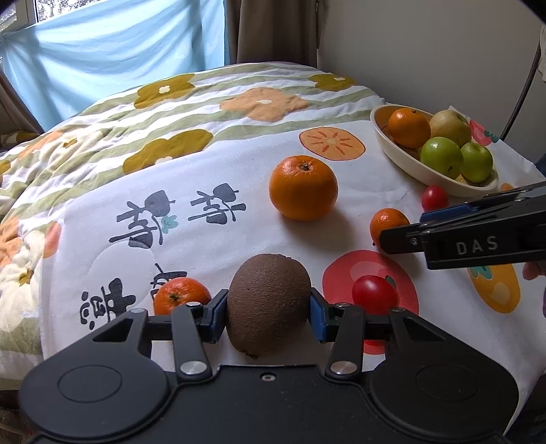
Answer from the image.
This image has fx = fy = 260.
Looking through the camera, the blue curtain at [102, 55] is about 87.2 centimeters away.
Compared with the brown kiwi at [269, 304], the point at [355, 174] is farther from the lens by 13.9 centimeters.
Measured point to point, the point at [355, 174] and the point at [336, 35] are 129.4 centimeters apart.
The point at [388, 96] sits 96.5 centimeters from the camera.
